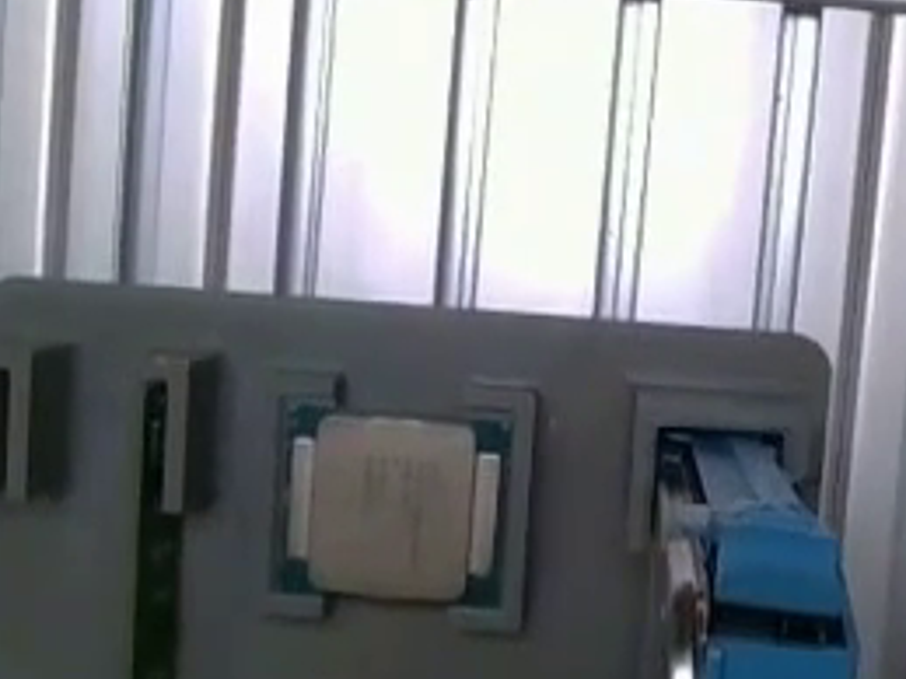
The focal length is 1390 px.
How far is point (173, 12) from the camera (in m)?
0.33
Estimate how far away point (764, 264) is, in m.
0.34
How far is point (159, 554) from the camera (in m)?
0.32
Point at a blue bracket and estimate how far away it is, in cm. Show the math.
Pixel: (778, 631)
Edge pixels: (706, 636), (850, 632)
Apparent span = √((850 - 706)² + (636 - 632)²) = 144 px
True span ≈ 2.0 cm
Depth = focal length × true span / apparent span = 1390 × 2.0 / 144 = 19.3 cm
